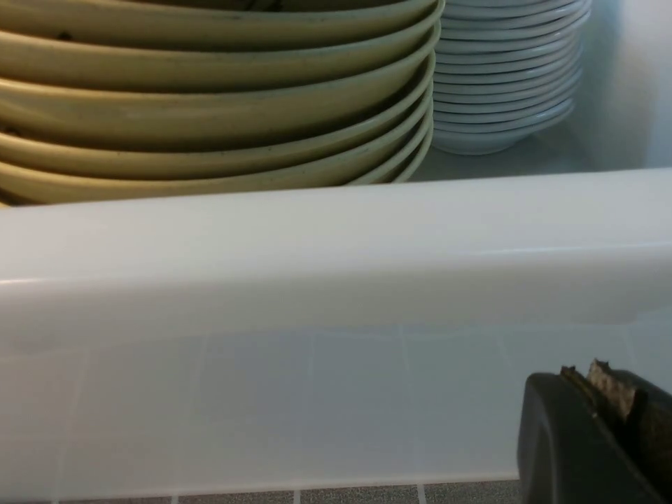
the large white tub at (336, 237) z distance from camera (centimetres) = 12.8
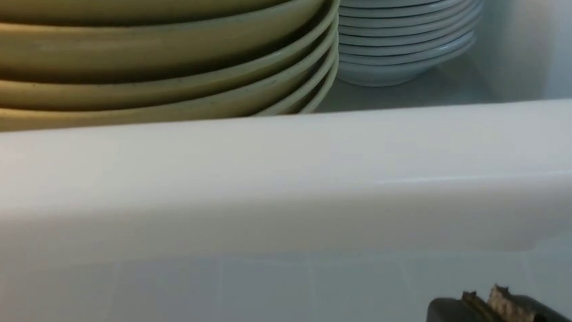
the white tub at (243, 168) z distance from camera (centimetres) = 12.7
